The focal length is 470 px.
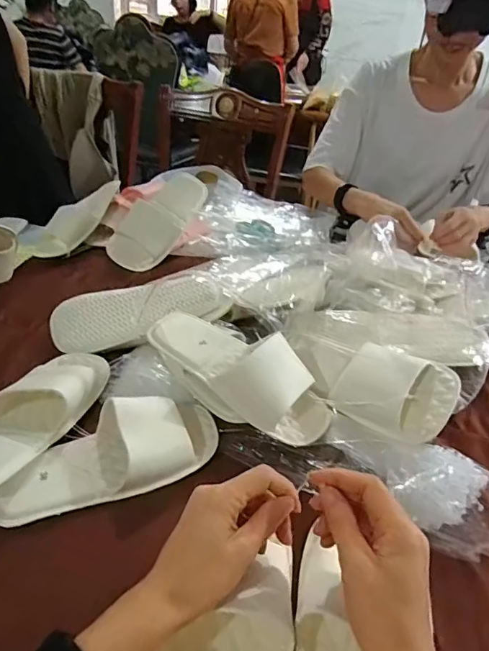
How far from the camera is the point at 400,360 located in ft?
1.77

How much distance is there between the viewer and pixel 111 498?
0.46 m

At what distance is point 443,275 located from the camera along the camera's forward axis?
79.1cm

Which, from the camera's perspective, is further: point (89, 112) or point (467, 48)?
point (89, 112)

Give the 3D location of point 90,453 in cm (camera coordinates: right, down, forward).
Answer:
(-16.1, 13.4, 48.9)

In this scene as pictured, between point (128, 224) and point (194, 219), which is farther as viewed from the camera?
point (194, 219)

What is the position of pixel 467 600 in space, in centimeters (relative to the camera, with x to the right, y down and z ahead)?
(19.8, 24.5, 41.8)

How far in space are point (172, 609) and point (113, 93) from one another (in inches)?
67.95

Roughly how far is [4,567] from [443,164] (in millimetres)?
1113

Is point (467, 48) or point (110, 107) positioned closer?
point (467, 48)

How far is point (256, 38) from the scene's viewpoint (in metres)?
2.52

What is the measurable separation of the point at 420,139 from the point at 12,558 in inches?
43.52

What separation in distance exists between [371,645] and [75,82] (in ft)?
5.84

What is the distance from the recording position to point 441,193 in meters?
1.13

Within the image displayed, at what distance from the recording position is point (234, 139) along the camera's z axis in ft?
4.98

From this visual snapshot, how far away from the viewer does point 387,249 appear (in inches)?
22.05

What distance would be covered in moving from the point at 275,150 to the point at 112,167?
0.59 m

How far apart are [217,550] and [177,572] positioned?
0.03 meters

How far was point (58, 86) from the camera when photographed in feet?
5.12

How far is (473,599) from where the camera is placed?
41.9 centimetres

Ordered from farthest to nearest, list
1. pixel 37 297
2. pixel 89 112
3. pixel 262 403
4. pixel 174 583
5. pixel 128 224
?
pixel 89 112 → pixel 128 224 → pixel 37 297 → pixel 262 403 → pixel 174 583

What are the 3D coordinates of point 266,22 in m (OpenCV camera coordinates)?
(0.112, -1.582, 2.496)

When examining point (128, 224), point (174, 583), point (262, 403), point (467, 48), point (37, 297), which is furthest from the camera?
point (467, 48)
